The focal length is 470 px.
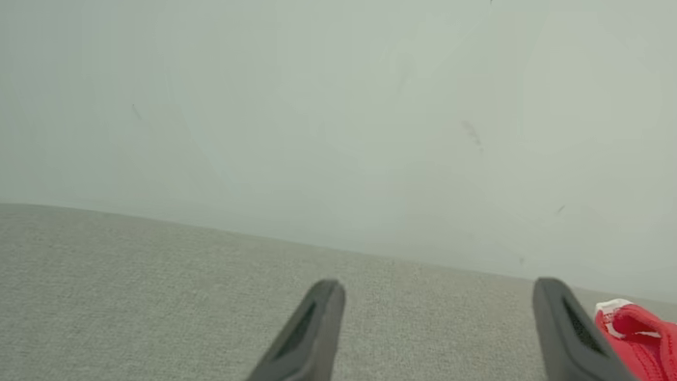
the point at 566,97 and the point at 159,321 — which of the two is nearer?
the point at 159,321

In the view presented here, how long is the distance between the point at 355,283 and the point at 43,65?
47.0 centimetres

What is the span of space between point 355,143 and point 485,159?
163 millimetres

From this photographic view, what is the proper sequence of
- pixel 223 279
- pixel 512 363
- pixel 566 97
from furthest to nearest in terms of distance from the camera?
1. pixel 566 97
2. pixel 223 279
3. pixel 512 363

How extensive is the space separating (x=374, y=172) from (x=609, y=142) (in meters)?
0.30

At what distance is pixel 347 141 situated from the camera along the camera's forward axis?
23.05 inches

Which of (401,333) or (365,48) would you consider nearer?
(401,333)

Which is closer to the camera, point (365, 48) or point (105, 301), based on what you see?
point (105, 301)

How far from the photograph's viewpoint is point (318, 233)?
63.4 centimetres

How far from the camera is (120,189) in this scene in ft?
2.12

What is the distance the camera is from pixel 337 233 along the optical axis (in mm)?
633

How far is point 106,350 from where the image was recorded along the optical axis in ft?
0.87

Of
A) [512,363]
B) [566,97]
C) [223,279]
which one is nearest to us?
[512,363]

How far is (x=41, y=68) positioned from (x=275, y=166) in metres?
0.28

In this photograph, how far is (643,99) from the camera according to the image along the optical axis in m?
0.53

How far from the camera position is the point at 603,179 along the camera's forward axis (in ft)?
1.86

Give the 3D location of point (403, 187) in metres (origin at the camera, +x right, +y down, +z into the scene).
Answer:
(0.083, -0.004, 0.599)

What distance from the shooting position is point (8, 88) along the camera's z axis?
61.0cm

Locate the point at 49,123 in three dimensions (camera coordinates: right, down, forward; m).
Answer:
(-0.337, -0.077, 0.622)

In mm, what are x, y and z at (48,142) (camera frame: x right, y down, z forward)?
(-344, -56, 632)

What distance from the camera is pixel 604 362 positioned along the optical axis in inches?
2.72

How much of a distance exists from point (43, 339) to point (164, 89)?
377 millimetres

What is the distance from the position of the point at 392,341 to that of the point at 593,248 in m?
0.45
